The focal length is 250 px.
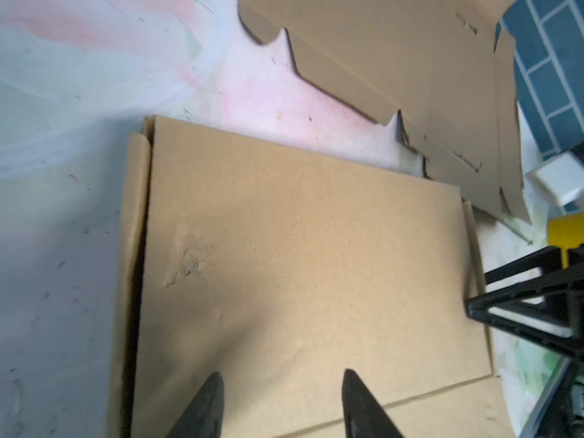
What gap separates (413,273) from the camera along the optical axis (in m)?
0.220

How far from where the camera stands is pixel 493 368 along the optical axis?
0.223 m

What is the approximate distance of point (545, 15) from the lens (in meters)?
0.515

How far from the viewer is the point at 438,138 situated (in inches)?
13.68

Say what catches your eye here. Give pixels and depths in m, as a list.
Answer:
- small crumpled dent [189,262]: 0.150 m

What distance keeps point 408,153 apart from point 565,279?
0.183 m

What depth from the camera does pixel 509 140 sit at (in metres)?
0.440

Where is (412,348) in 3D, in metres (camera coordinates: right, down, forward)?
(0.097, 0.098, 0.196)

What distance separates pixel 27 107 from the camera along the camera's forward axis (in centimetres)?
15.3

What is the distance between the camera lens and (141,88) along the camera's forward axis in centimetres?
18.8

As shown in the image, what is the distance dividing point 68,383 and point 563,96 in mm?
814

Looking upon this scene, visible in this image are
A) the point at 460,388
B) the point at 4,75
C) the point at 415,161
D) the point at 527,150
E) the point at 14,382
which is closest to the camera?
the point at 14,382

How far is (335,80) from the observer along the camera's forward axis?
280 mm

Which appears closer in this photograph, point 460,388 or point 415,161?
point 460,388

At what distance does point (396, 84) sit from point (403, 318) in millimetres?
272

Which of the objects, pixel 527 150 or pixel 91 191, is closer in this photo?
pixel 91 191

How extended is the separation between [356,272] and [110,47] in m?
0.245

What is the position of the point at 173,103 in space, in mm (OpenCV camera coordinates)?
(-95, -84, 196)
